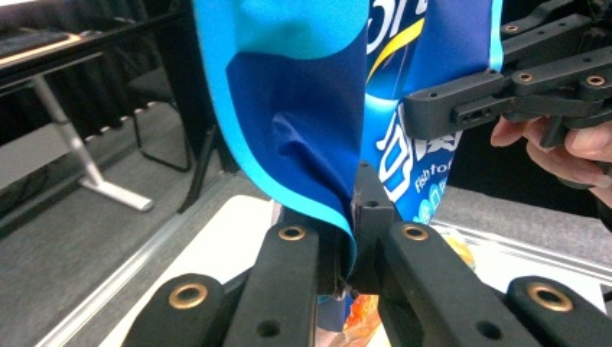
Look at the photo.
> I'd like the distance from the camera to the blue snack bag seen at (303, 122).
(A) 129 mm
(B) 227 mm
(C) 73 mm
C
> Which is the far one, the surface at (527, 204) or the surface at (589, 175)?
(A) the surface at (589, 175)
(B) the surface at (527, 204)
B
> What is the depth value of the surface at (169, 152)?
(A) 6251 mm
(B) 1866 mm
(C) 11441 mm
(D) 3416 mm
B
> is the surface at (576, 104) closer than 50 mm to the camera
(A) No
(B) Yes
A
> Tell me how far into the scene the surface at (312, 169) sits, measured from the camera.
(A) 42 mm
(B) 23 mm
(C) 78 mm
C
> Compute the norm of the vector from the surface at (312, 169) to the blue snack bag seen at (303, 122).
12 mm.
